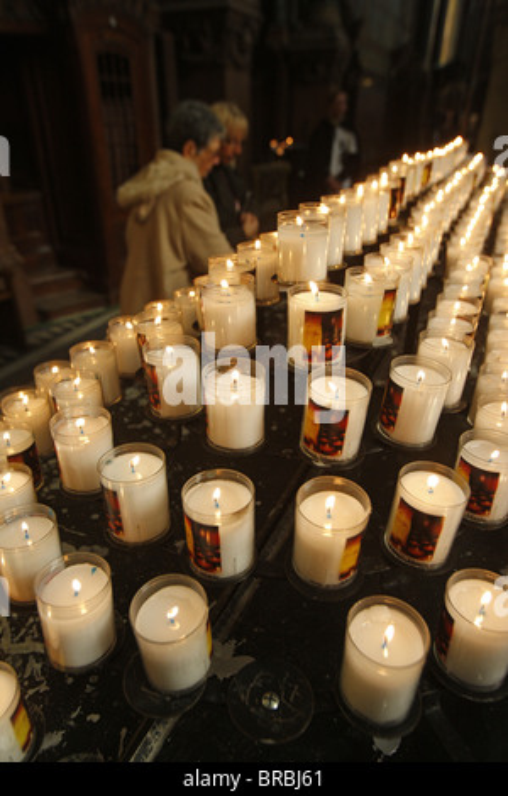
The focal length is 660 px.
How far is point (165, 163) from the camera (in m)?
2.492
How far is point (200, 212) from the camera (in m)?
2.492
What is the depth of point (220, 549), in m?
1.261
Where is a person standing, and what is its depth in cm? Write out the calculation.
Location: (171, 210)
Opposite edges: (136, 312), (200, 102)
Apparent size = sqrt((200 - 136)^2 + (312 - 102)^2) = 220 px
Actual size ≈ 85.0 cm
Depth = focal length * actual size / apparent size = 660 * 85.0 / 220 = 255.0 cm
